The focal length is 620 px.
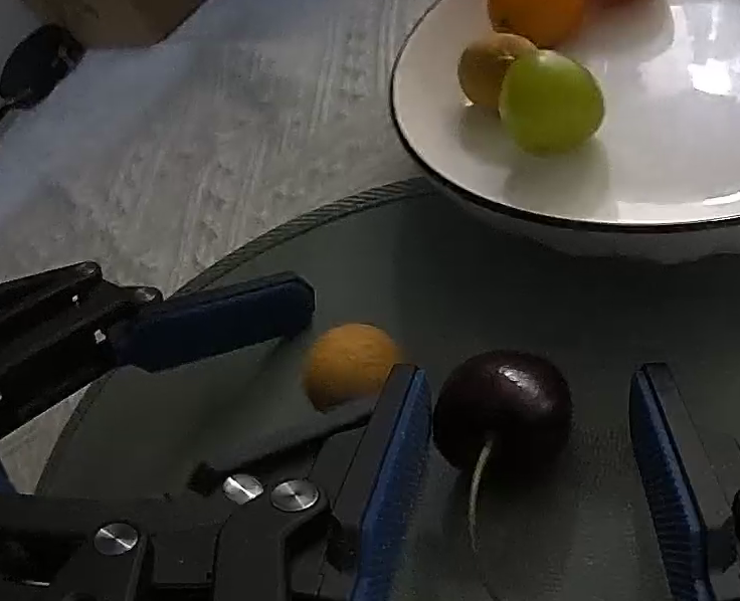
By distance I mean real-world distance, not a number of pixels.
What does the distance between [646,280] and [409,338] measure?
0.07 meters

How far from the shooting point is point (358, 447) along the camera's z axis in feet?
0.33

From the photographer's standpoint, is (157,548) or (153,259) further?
(153,259)

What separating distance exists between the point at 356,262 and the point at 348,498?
0.376 feet

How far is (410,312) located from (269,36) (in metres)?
0.23

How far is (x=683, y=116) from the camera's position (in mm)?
155

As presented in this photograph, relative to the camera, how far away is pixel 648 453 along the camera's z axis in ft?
0.32

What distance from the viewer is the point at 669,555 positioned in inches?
3.10

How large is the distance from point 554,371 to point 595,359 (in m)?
0.02

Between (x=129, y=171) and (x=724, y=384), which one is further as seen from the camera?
(x=129, y=171)

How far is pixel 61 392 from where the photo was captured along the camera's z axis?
0.15 metres

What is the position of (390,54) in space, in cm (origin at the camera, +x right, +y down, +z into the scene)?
(0.6, -10.8, 26.1)

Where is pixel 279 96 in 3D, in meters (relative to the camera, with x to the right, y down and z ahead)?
(-0.046, -0.094, 0.280)

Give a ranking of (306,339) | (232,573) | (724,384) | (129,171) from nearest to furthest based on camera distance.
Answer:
1. (232,573)
2. (724,384)
3. (306,339)
4. (129,171)

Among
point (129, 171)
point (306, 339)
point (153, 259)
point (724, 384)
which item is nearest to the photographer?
point (724, 384)

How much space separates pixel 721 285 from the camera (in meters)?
0.13

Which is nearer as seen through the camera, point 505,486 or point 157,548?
point 157,548

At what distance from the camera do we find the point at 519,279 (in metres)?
0.16

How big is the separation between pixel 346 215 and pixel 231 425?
79 millimetres

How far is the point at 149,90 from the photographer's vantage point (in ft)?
1.22

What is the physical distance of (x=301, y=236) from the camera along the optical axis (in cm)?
21.6

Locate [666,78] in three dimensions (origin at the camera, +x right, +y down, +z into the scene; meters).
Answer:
(0.090, -0.069, 0.167)

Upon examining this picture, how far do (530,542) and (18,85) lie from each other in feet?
1.85
